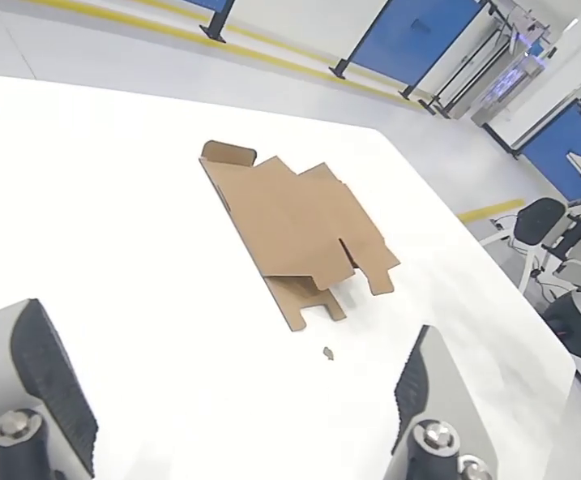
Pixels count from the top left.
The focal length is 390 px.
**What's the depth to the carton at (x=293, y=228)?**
384 millimeters

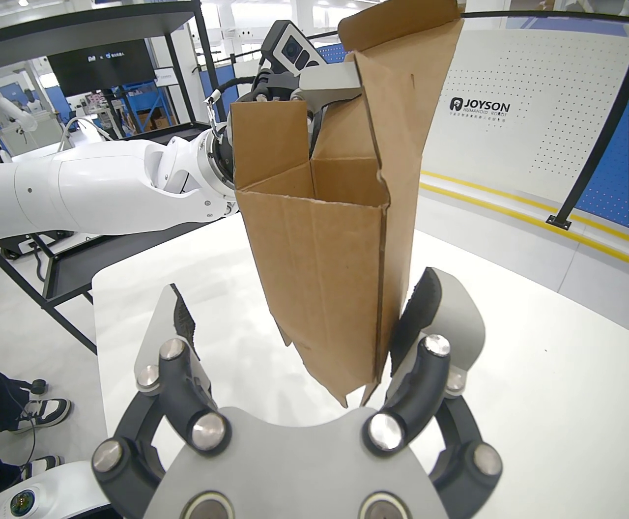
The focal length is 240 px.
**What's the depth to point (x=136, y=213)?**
257 millimeters

